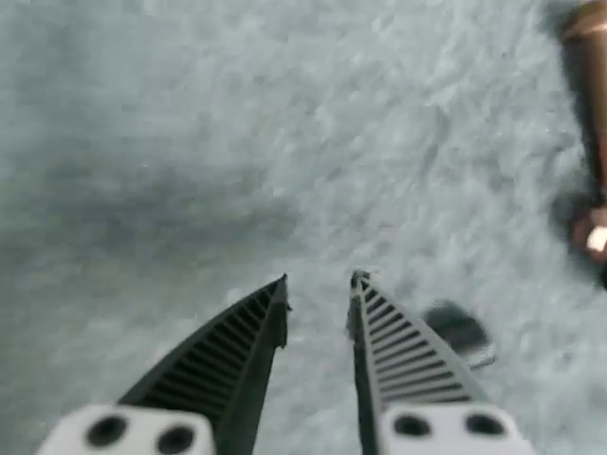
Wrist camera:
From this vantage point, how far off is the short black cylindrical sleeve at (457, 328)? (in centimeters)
15.6 centimeters, roughly.
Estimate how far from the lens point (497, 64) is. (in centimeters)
Roughly 16.4 centimeters.
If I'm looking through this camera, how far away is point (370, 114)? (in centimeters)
I'd estimate 17.1 centimeters.
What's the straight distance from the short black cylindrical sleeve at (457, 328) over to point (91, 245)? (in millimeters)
They're about 154 millimeters apart.
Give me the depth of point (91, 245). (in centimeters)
It's about 18.6 centimeters away.
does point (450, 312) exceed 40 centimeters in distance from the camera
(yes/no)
No.
